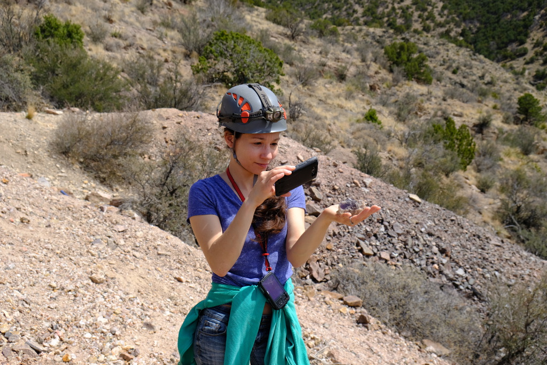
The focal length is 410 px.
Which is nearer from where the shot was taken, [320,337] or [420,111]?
[320,337]

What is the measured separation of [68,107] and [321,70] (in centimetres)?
1508

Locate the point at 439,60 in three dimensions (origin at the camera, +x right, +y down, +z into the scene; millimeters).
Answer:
(13550, -9918, 33031)

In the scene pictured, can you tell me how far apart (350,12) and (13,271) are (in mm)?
54281

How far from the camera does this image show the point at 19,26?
10.7m

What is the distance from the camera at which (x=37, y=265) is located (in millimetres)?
3312

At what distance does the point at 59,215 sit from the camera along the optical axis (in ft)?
14.3

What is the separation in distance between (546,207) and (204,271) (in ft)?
37.7

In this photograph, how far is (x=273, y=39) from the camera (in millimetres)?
22594

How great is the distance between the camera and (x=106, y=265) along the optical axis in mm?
3699

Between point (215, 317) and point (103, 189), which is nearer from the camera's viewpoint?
point (215, 317)

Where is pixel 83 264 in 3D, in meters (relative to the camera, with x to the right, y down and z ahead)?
(-1.67, 0.72, 3.57)

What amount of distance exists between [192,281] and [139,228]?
3.23ft

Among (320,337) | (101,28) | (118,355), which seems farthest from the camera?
(101,28)

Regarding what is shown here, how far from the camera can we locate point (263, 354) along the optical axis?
1526 mm

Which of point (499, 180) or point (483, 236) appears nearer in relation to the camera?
point (483, 236)

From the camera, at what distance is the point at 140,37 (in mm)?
15812

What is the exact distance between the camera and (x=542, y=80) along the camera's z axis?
3634 centimetres

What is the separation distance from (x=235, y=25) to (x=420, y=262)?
1630cm

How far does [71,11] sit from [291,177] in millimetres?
17188

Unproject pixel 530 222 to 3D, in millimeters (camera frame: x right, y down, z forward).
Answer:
(7560, 1162, 11922)

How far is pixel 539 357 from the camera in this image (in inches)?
176

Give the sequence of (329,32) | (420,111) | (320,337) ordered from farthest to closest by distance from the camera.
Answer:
(329,32) > (420,111) > (320,337)
